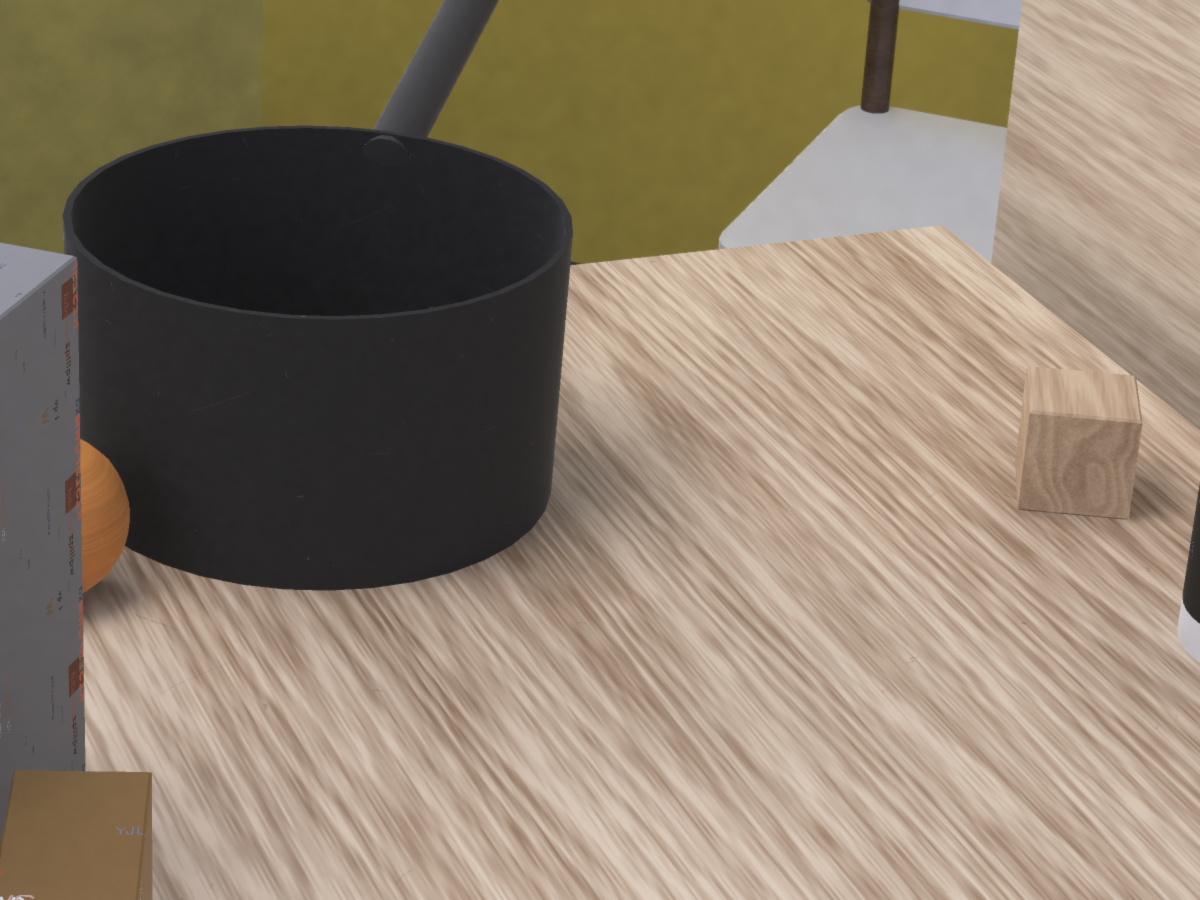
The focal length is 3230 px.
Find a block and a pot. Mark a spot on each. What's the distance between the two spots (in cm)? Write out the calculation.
Block: pixel (1078, 442), depth ≈ 131.6 cm
Pot: pixel (325, 399), depth ≈ 120.0 cm
Difference across the image ≈ 29.7 cm
Depth difference = 131.6 − 120.0 = 11.6 cm
Straight-line distance = √(difference across the image² + depth difference²) = √(29.7² + 11.6²) = 31.9 cm
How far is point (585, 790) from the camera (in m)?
1.121
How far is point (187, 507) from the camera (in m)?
1.232
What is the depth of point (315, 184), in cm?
137.0
